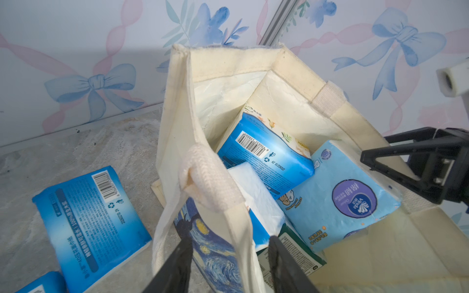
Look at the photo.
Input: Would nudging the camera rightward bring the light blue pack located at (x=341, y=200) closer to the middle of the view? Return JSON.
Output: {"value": "yes"}
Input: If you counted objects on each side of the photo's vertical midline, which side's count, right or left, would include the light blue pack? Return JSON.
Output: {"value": "right"}
